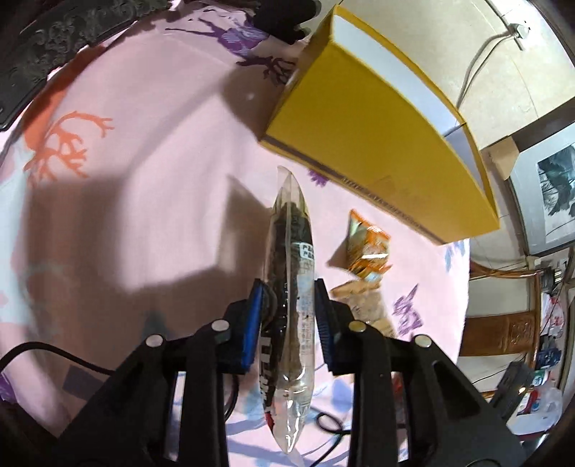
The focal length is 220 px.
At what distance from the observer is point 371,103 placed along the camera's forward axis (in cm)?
12.8

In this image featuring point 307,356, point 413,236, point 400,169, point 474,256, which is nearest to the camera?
point 307,356

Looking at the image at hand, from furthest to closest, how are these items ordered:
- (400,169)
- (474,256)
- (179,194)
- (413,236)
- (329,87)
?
(474,256) → (413,236) → (400,169) → (179,194) → (329,87)

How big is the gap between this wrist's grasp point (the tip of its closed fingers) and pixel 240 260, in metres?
0.047

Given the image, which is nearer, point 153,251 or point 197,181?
point 153,251

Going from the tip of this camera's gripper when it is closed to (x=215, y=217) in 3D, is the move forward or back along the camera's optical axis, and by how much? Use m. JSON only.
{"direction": "forward", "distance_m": 0.030}

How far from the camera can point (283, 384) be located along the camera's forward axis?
0.277ft

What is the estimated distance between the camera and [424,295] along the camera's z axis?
0.256 meters

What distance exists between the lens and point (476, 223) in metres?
0.209

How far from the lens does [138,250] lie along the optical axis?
0.128 m

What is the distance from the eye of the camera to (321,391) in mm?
155

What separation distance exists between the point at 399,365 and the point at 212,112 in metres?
0.230

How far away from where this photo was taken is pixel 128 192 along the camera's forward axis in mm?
133

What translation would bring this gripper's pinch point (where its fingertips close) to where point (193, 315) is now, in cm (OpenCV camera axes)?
(-6.4, 2.5, 0.4)

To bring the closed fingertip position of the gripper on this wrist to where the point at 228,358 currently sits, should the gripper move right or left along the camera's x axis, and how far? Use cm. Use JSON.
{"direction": "left", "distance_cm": 2.0}

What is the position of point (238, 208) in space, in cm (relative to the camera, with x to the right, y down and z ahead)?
(-3.8, -1.6, 17.1)

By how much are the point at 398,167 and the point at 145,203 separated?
21.2 cm

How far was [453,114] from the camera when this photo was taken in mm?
279

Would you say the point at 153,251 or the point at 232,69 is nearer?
the point at 153,251

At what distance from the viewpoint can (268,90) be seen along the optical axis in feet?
0.731

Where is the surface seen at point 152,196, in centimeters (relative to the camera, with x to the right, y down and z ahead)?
(-10.0, -2.4, 14.1)

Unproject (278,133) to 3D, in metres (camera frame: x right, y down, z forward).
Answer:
(-0.007, -0.083, 0.179)

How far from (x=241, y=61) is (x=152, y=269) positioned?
0.863ft

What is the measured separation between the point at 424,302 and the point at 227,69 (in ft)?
1.296

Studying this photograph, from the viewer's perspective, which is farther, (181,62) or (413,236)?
(413,236)

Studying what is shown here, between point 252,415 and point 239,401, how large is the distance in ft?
0.059

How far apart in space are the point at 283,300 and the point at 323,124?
13.2 centimetres
